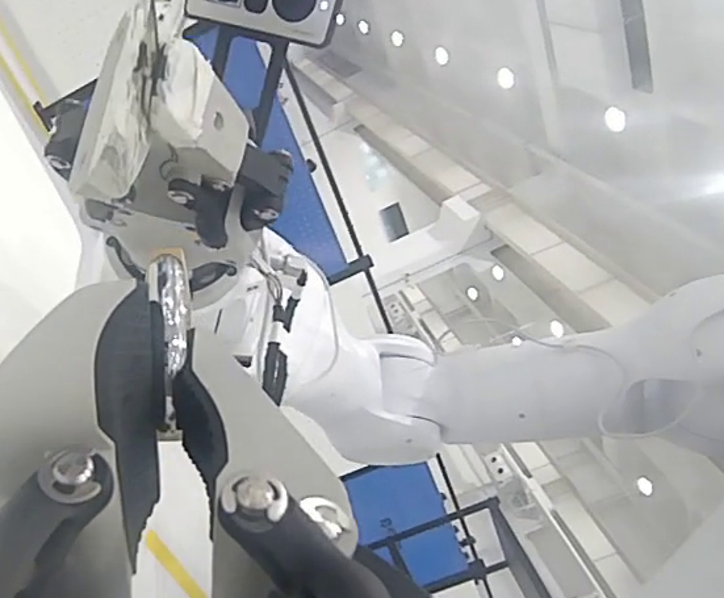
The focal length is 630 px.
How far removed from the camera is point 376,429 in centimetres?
60.0

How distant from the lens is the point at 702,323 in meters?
0.564

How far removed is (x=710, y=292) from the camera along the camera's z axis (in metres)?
0.580

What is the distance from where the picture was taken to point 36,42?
2.736 m

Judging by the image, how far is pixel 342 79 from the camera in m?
8.837

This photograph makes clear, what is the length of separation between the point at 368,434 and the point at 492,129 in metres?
8.006

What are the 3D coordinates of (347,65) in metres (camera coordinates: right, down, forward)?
(-0.210, -3.176, 8.980)

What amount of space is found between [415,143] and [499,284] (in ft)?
6.732

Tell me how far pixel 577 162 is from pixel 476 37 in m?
1.827

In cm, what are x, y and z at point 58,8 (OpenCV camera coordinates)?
(-135.3, -134.9, 268.8)

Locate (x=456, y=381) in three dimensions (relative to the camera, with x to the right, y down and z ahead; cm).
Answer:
(8.6, 7.8, 62.6)

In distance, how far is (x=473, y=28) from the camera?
7.656 meters

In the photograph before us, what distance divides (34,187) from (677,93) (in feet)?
20.270

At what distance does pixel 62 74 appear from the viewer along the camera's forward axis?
2.838m

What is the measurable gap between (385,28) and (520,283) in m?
3.775

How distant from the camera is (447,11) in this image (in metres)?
7.906

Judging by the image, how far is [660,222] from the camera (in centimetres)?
669.8
